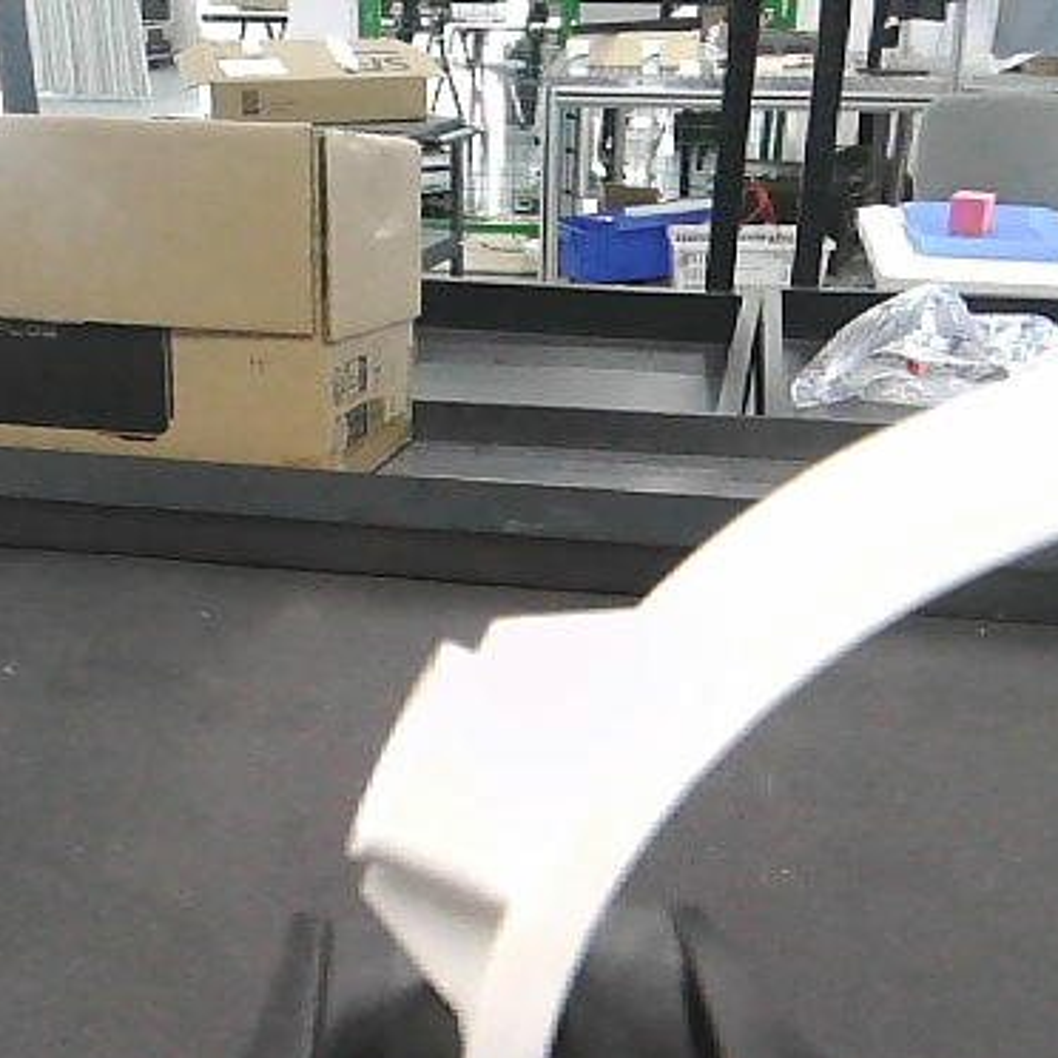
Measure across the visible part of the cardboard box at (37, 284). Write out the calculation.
Actual size ~ 21.9 cm
Edges: (27, 445), (48, 118)
Size in pixels = sqrt((48 - 27)**2 + (445 - 118)**2) = 328 px
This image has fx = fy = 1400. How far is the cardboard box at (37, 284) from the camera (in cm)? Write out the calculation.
Depth = focal length * actual size / size in pixels = 1400 * 21.9 / 328 = 93.5 cm
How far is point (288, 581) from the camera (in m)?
0.963
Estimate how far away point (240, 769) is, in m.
0.753
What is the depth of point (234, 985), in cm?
60.4
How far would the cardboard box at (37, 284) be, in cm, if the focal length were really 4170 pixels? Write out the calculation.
Depth = focal length * actual size / size in pixels = 4170 * 21.9 / 328 = 278.4 cm
